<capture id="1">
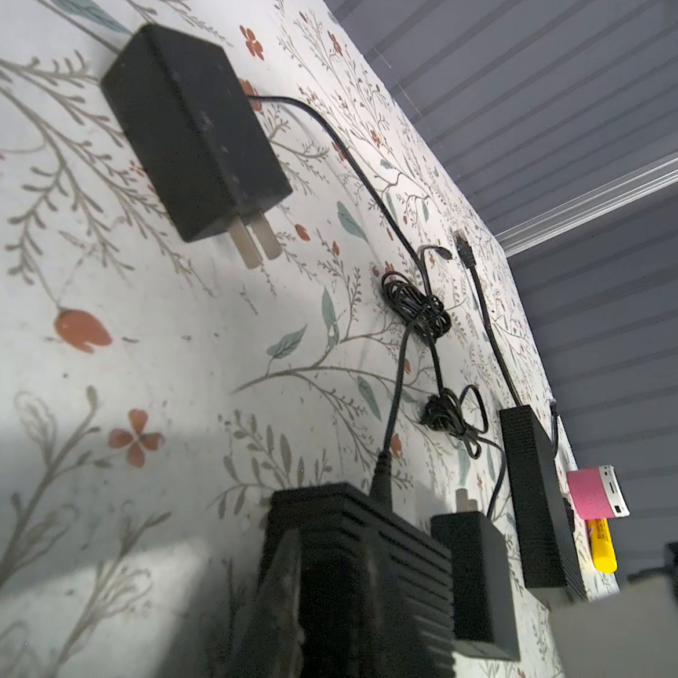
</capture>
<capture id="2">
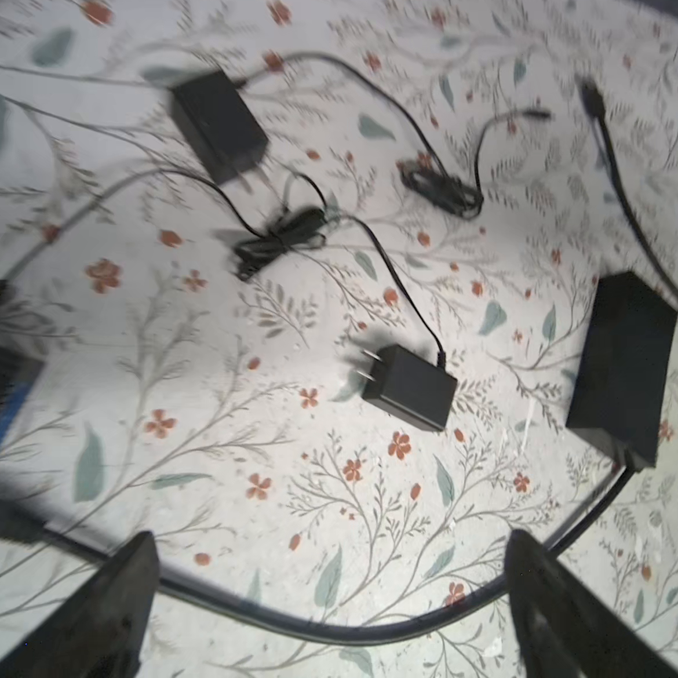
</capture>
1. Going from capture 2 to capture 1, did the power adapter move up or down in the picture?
up
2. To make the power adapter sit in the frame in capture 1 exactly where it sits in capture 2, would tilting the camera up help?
yes
